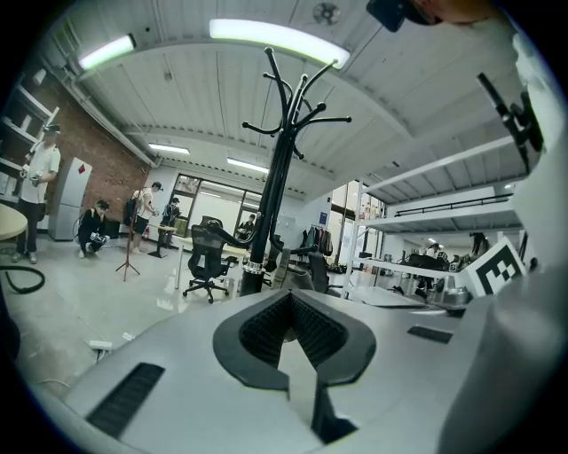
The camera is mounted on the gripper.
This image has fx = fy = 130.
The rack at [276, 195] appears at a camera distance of 307 millimeters.
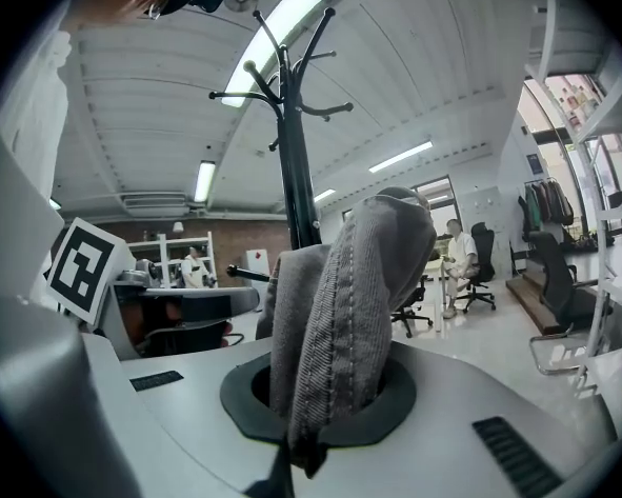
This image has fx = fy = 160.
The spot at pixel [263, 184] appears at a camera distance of 3397 millimeters.
